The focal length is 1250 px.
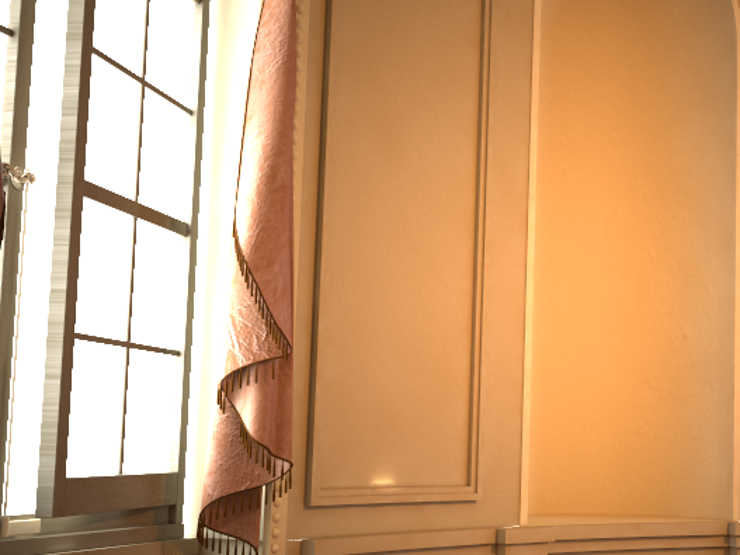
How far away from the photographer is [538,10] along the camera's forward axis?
4093mm

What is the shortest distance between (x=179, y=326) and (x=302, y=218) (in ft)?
1.38

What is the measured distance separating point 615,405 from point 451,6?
166cm

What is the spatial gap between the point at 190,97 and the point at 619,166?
6.46ft

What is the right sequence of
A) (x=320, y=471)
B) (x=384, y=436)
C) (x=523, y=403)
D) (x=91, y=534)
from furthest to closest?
(x=523, y=403) → (x=384, y=436) → (x=320, y=471) → (x=91, y=534)

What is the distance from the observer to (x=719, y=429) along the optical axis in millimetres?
4401

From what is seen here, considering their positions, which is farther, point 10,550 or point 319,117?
point 319,117

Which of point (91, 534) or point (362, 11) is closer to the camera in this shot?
point (91, 534)

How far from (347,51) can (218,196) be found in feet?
1.78

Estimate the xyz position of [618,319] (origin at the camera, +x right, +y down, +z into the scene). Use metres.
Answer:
(0.94, 0.16, 4.66)

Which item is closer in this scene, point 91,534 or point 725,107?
point 91,534

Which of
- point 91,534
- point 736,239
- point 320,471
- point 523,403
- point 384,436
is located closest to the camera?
point 91,534

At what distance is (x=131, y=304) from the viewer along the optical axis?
9.97 ft

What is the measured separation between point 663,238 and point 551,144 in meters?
0.56

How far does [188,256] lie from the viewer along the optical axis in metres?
3.32

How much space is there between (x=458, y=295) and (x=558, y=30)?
1.44 meters

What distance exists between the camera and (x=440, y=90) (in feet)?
12.4

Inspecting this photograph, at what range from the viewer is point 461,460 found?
3.74 m

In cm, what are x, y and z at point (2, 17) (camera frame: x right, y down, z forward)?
(-76, -54, 277)

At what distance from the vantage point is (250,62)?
134 inches

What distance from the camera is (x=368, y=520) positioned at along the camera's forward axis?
347 cm

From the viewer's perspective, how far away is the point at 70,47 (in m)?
2.79

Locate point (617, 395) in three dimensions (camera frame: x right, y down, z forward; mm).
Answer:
(929, 446, 4625)
